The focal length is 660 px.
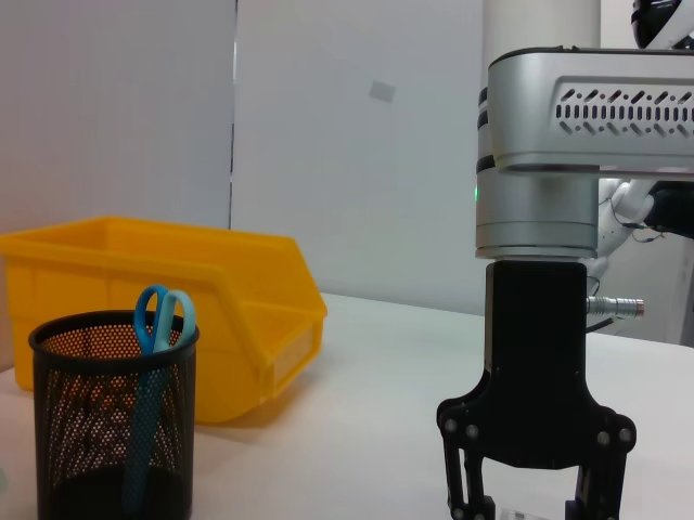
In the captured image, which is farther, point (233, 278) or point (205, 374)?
point (233, 278)

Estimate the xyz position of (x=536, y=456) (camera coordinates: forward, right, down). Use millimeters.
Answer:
(276, 81, 80)

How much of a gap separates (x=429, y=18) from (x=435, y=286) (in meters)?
0.325

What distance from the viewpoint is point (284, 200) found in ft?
2.859

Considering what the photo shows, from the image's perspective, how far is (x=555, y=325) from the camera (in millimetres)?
273

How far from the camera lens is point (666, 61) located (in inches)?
9.47

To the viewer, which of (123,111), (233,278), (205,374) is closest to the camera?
(205,374)

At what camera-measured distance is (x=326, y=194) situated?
2.805 ft

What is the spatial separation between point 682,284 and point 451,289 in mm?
1588

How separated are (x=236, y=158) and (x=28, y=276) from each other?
434 millimetres

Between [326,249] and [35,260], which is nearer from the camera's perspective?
[35,260]

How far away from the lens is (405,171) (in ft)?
2.706

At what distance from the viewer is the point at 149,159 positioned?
707 millimetres

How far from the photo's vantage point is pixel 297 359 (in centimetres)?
51.2

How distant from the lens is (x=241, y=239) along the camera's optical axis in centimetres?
56.3

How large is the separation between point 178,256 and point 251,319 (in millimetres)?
86

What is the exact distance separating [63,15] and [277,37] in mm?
318

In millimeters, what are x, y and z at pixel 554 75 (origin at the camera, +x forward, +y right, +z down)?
(245, 79, -69)

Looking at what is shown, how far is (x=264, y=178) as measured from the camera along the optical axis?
2.861ft

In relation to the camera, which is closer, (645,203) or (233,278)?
(233,278)

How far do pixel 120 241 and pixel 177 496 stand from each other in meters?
0.301

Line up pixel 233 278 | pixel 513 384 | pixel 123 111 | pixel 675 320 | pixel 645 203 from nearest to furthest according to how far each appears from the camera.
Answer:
pixel 513 384
pixel 233 278
pixel 123 111
pixel 645 203
pixel 675 320

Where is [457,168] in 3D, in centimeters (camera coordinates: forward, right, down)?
(80.9, 14.4, -11.6)
